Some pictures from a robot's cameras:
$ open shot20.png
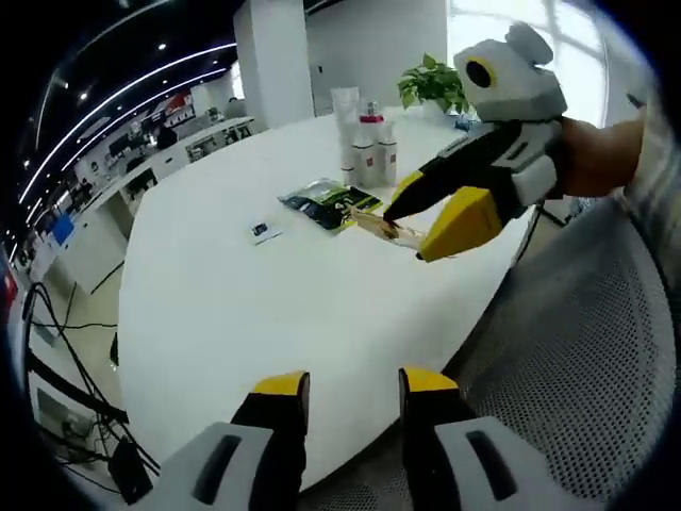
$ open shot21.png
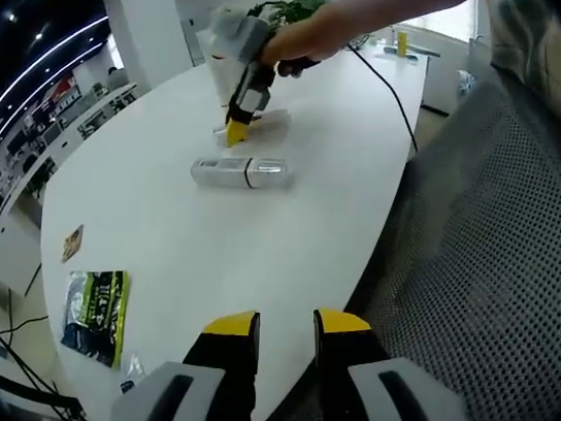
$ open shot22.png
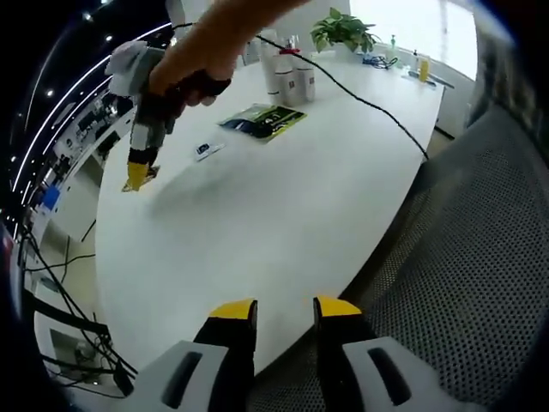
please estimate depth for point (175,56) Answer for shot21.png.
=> Roughly 204 centimetres.
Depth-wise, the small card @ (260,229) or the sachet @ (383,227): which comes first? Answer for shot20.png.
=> It's the sachet.
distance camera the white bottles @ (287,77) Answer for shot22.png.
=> It's about 28 centimetres away.
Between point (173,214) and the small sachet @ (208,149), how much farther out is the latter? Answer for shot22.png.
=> Just about 7 centimetres.
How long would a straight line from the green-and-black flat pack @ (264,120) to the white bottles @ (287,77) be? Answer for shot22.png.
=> Close to 11 centimetres.
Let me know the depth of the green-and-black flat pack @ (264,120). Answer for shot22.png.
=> Around 31 centimetres.
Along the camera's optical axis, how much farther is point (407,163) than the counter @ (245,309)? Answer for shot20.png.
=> Roughly 25 centimetres.
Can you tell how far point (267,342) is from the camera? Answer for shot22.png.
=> I'd say 12 centimetres.
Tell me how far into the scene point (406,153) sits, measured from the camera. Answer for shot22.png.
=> Roughly 22 centimetres from the viewpoint.
